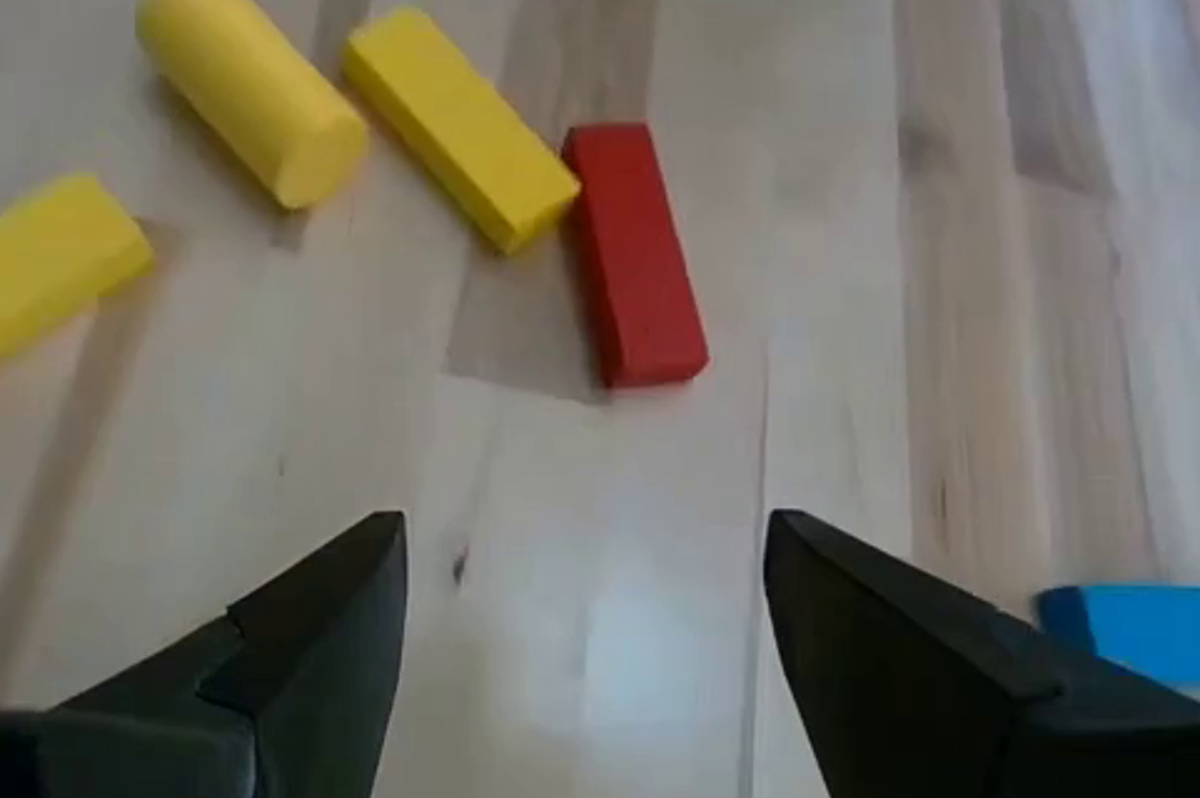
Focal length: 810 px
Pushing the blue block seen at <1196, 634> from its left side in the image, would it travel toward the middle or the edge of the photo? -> The edge.
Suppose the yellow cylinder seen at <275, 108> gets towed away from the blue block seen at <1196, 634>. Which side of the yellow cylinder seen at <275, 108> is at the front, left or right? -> Left.
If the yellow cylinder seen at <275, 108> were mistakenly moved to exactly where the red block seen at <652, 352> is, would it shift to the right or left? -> Right.
